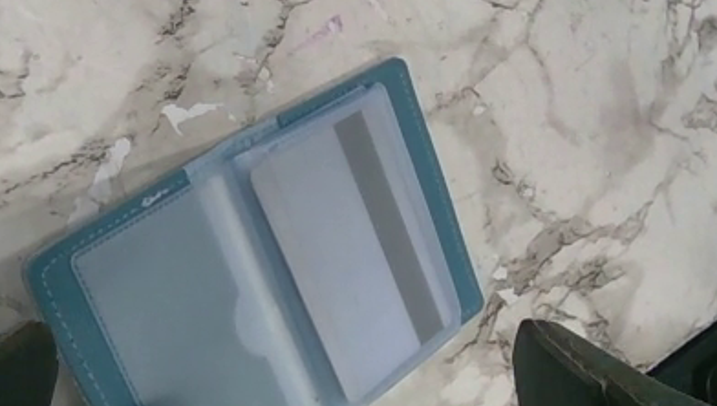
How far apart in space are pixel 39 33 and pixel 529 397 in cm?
15.6

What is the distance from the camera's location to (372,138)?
266 millimetres

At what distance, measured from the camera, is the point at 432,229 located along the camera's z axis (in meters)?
0.291

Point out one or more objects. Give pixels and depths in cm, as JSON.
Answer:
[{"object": "striped card", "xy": [348, 258], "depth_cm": 26.0}]

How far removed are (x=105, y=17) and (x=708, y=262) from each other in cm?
35.2

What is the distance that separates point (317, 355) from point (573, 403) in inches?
5.66

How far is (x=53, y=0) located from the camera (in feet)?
0.694

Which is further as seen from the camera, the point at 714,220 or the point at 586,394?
the point at 714,220

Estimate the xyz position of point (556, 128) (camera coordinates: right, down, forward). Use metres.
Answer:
(0.086, -0.032, 0.353)

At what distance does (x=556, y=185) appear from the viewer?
1.157ft

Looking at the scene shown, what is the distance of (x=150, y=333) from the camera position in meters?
0.203

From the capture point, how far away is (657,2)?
0.406 m

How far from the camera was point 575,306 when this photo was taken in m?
0.362

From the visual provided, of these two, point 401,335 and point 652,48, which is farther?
point 652,48

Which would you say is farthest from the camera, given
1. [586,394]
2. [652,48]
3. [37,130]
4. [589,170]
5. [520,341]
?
[652,48]

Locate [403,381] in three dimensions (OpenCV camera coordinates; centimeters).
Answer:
(1.6, 6.7, 29.3)

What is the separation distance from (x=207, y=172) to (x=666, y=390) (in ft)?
0.503

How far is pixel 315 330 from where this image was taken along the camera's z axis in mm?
252
